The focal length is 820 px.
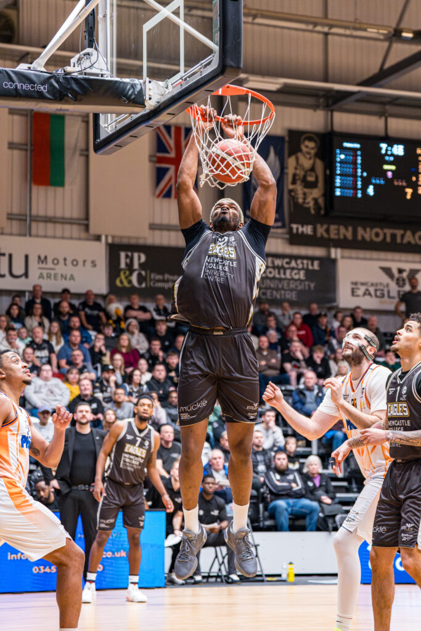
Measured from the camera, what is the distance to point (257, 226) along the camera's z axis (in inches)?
247

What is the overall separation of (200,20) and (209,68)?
476mm

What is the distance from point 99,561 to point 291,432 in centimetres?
708

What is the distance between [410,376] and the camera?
6762 mm

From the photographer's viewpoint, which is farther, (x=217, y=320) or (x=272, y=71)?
(x=272, y=71)

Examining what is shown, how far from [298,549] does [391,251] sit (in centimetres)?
1101

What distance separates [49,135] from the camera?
63.8 ft

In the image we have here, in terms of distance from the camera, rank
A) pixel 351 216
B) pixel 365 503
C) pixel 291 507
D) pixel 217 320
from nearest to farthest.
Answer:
pixel 217 320, pixel 365 503, pixel 291 507, pixel 351 216

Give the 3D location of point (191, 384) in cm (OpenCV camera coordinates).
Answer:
(-14, 51, 602)

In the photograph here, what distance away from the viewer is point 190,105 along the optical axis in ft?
20.9

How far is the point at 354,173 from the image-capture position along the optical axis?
64.8ft

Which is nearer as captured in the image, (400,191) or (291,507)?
(291,507)

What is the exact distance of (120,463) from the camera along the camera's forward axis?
36.9 ft

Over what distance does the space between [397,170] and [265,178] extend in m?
14.7

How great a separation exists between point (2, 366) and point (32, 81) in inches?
91.6

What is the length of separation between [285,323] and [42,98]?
13922mm

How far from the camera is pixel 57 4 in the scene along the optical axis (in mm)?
18906

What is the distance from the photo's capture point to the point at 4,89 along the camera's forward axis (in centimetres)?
659

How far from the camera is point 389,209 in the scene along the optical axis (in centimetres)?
2006

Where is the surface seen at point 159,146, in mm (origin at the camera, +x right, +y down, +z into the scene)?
(-1263, -4177, 20328)

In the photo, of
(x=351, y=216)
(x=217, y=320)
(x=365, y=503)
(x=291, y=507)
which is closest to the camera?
(x=217, y=320)

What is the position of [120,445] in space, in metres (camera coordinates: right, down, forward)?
(-1.24, 1.79, 11.34)
